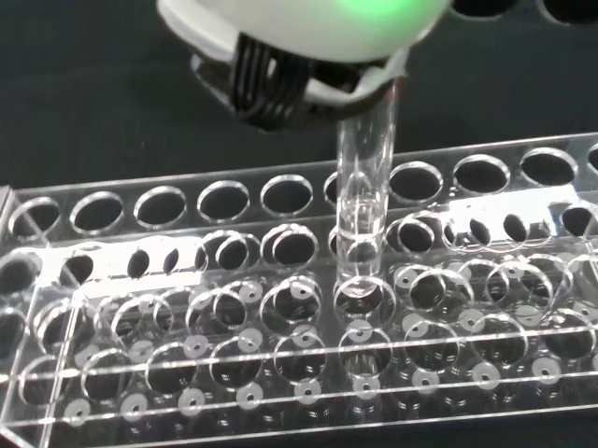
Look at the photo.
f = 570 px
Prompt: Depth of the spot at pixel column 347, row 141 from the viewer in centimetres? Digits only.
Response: 15.6

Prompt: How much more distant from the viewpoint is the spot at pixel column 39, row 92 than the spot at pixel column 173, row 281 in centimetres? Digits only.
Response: 15.7

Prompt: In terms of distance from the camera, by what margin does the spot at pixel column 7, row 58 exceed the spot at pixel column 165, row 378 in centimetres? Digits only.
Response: 18.2

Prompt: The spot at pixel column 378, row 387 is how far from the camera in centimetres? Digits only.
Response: 21.2

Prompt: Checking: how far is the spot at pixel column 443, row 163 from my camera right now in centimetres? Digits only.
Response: 21.5

